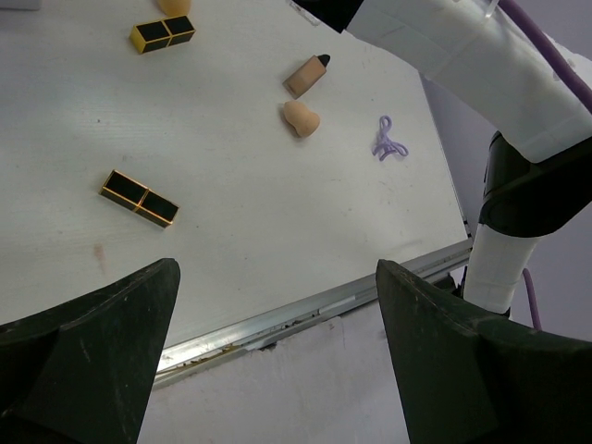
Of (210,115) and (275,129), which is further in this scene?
(275,129)

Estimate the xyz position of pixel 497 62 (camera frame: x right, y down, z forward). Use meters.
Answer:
(0.136, -0.106, 0.234)

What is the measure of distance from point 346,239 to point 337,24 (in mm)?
353

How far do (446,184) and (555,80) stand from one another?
54.7cm

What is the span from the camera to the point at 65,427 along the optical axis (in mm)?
79

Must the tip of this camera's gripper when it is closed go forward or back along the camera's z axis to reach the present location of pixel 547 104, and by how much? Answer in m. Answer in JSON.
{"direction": "forward", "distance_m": 0.092}

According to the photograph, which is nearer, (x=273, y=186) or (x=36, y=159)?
(x=36, y=159)

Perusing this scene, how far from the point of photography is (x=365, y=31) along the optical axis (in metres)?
0.242

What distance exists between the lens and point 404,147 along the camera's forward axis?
0.678 meters

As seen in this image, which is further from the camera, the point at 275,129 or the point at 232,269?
the point at 275,129

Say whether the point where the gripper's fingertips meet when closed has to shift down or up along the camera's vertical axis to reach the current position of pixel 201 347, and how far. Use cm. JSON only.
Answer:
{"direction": "down", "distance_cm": 11.5}

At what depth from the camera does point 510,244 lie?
1.191 ft

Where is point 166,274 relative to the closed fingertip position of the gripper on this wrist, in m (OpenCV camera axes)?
(-0.041, 0.002, -0.013)

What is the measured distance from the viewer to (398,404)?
1.775 feet

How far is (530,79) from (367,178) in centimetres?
37.7

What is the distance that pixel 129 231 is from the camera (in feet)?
1.221

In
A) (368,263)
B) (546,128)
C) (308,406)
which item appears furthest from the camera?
(368,263)

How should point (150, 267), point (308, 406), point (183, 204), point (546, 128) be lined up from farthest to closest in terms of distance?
point (308, 406) → point (183, 204) → point (546, 128) → point (150, 267)

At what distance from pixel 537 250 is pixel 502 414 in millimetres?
821

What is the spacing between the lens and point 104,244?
35.5cm

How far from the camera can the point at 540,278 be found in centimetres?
74.1

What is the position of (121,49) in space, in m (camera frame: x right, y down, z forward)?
(-0.190, -0.199, 0.407)

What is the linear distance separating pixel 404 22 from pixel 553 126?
0.127m

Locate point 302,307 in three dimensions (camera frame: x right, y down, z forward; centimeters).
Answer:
(1.8, 10.9, 48.1)

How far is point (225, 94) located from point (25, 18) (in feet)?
0.711

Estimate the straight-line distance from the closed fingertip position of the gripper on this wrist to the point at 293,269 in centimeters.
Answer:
33.7

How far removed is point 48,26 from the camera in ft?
1.203
